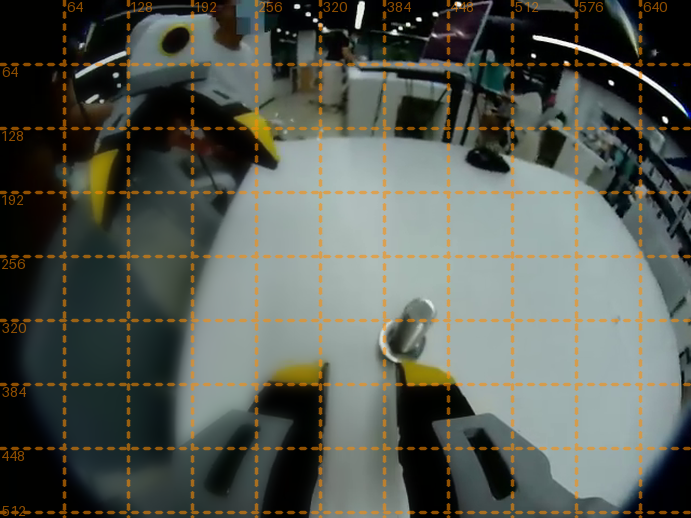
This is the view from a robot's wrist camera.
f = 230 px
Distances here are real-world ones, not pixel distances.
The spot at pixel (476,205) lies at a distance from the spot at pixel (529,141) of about 69 inches.
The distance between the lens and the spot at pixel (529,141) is 48 inches.
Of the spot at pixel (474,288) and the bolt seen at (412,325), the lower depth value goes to the bolt seen at (412,325).
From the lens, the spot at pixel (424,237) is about 10 inches away.
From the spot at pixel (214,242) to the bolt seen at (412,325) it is 10 inches.
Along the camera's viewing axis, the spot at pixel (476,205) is 12 inches out.
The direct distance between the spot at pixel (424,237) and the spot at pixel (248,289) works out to 8 inches.
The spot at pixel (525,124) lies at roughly 46 inches from the camera.
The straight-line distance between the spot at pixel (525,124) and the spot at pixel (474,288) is 75 inches.
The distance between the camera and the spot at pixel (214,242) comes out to 10 inches.
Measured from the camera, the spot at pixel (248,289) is 8 inches away.
